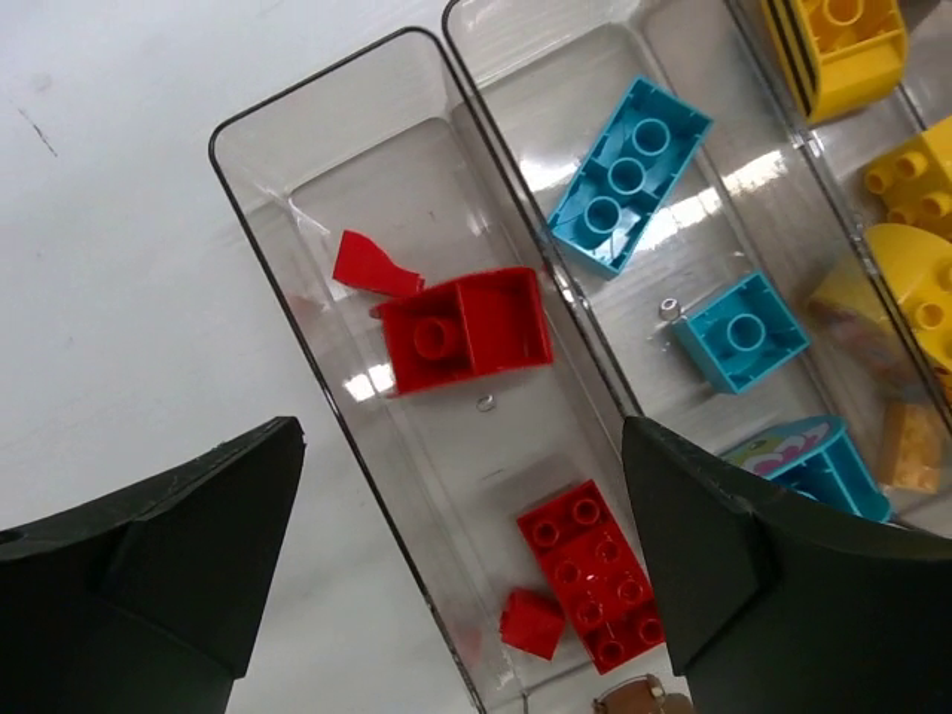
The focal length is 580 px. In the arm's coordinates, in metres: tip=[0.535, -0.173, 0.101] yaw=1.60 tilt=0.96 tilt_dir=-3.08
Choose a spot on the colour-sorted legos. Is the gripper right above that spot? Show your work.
Colour-sorted legos: pixel (461, 330)
Where the gripper would land: (475, 419)
Offset right in the picture ≈ -0.003 m
Offset up in the picture ≈ 0.032 m
Picture right, in the arm's axes = (cos(yaw), sin(yaw)) = (cos(1.60), sin(1.60)) = (-0.029, 1.000)
Picture up, in the arm's axes = (-sin(yaw), cos(yaw)) = (-1.000, -0.029)
Move = offset right × picture right + offset up × picture up = -0.003 × (-0.029, 1.000) + 0.032 × (-1.000, -0.029) = (-0.032, -0.004) m
Goal = tip + move = (0.535, -0.173) + (-0.032, -0.004) = (0.503, -0.177) m
Length of the move = √((-0.032)² + (-0.004)²) = 0.032 m
Lined up (within 0.02 m)? 0.032 ≥ 0.02, so no
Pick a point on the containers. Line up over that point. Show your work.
Containers: pixel (372, 164)
Where the gripper would land: (475, 419)
Offset right in the picture ≈ -0.040 m
Offset up in the picture ≈ 0.101 m
Picture right, in the arm's axes = (cos(yaw), sin(yaw)) = (cos(1.60), sin(1.60)) = (-0.029, 1.000)
Picture up, in the arm's axes = (-sin(yaw), cos(yaw)) = (-1.000, -0.029)
Move = offset right × picture right + offset up × picture up = -0.040 × (-0.029, 1.000) + 0.101 × (-1.000, -0.029) = (-0.100, -0.043) m
Goal = tip + move = (0.535, -0.173) + (-0.100, -0.043) = (0.435, -0.216) m
Length of the move = √((-0.100)² + (-0.043)²) = 0.109 m
Lined up already (within 0.02 m)? 0.109 ≥ 0.02, so no
